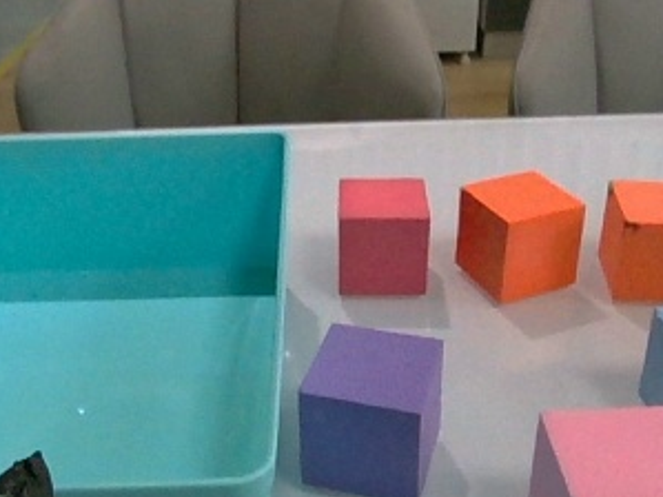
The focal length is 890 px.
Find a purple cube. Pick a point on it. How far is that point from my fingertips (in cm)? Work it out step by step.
Where the fingertips would meet: at (387, 445), depth ~ 10.2 cm
Purple cube: at (371, 389), depth ~ 41.0 cm
Ahead = object depth - fingertip depth = 41.0 - 10.2 = 30.8 cm
Right of the fingertips ~ 2.0 cm
Down from the fingertips ~ 3.9 cm
Straight-line distance = sqrt(ahead**2 + right**2 + down**2) = sqrt(30.8**2 + 2.0**2 + 3.9**2) = 31.1 cm
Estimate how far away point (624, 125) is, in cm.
83.9
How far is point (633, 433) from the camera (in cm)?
37.8
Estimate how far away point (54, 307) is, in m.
0.587
